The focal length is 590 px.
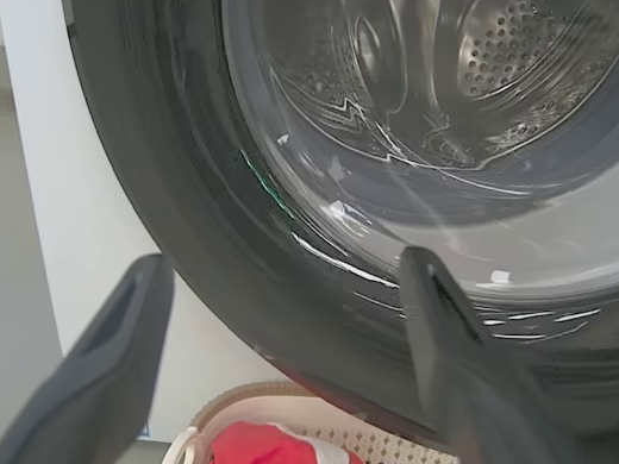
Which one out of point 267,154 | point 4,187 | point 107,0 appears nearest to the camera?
point 107,0

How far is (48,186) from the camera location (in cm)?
40.9

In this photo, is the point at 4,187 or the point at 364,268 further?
the point at 4,187

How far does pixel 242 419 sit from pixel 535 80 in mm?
349

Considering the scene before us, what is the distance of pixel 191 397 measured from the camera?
539 mm

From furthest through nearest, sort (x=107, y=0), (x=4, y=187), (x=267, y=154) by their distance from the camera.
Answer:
(x=4, y=187)
(x=267, y=154)
(x=107, y=0)

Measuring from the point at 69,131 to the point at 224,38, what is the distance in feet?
0.40

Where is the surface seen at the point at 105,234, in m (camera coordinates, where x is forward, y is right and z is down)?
(0.433, -0.149, 0.002)

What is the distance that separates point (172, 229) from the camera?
387 mm

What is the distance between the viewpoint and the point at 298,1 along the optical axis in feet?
1.16

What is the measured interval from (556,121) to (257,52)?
21.0 centimetres

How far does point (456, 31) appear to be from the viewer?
371 mm

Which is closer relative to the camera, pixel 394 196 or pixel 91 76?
pixel 91 76

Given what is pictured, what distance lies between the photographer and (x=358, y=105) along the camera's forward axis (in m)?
0.40

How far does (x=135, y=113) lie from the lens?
34.4 centimetres

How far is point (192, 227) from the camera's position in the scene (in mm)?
386

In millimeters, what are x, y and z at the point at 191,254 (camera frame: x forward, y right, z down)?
(396, -79, 14)

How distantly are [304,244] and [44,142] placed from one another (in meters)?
0.19

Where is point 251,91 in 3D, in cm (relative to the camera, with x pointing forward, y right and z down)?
(37.1, -3.7, -9.0)

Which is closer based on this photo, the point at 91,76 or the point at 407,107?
the point at 91,76

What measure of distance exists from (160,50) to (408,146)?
18.7 cm

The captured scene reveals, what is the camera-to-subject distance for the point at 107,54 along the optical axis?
12.63 inches

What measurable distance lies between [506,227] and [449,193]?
4.8cm
